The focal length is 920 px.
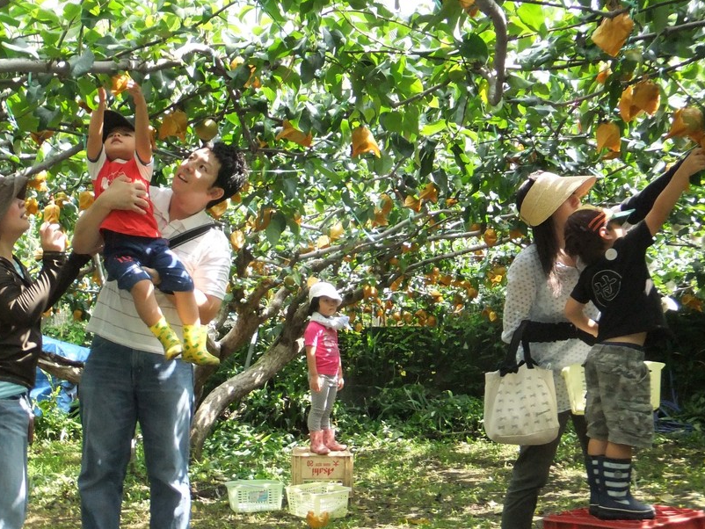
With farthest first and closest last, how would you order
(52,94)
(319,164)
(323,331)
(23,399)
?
1. (323,331)
2. (319,164)
3. (52,94)
4. (23,399)

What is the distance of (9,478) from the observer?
7.00ft

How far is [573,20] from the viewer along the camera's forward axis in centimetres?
300

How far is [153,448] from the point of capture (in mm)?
2310

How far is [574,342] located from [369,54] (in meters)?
1.11

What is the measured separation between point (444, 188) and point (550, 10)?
0.77 metres

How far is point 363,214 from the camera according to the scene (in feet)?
15.0

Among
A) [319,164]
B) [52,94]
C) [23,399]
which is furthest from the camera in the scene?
[319,164]

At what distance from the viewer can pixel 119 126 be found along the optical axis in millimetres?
2512

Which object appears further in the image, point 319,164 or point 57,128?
point 319,164

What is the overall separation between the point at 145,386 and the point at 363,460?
5.35 meters

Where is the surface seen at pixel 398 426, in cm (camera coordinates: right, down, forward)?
(46, 163, 931)

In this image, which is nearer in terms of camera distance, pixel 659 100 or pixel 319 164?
pixel 659 100

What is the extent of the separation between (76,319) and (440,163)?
268cm

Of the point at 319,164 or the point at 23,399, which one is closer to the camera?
the point at 23,399

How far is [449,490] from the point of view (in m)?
5.78

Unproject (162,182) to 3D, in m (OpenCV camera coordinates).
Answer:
(-0.81, -0.35, 3.90)

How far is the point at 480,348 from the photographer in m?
10.2

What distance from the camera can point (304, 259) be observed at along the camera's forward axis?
602cm

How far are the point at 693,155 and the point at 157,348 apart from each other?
148cm

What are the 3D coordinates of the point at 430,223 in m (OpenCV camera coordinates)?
(0.49, -0.26, 5.84)

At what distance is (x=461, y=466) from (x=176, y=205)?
502 cm

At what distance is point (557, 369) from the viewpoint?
2839mm
